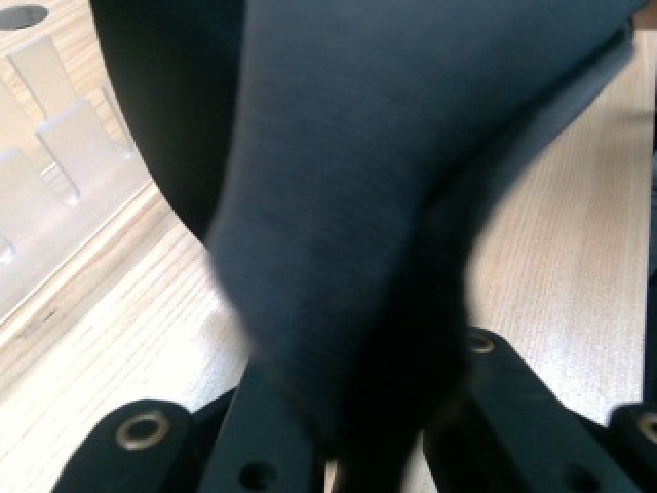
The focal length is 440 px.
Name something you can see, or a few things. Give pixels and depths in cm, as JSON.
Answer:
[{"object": "strap", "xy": [370, 155], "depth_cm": 6.3}]

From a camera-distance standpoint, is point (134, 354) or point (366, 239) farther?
point (134, 354)

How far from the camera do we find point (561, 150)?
28.4cm

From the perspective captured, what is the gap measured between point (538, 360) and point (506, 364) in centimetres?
14.3

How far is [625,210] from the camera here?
0.25m

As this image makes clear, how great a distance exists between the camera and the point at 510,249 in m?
0.23

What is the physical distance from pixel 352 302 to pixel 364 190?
0.02 metres

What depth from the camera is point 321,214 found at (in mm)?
65

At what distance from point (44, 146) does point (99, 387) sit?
106mm

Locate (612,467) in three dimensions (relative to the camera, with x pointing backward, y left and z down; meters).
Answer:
(-0.051, -0.032, 0.025)

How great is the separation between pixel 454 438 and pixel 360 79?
0.177ft

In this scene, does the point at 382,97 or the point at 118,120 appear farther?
the point at 118,120

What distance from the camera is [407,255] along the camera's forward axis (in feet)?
0.22

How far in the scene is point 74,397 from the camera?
0.18m

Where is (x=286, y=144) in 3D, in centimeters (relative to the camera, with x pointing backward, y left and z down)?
(-6.5, 0.6, -1.5)

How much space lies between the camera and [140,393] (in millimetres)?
182

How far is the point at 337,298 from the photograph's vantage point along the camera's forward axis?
6.7 cm
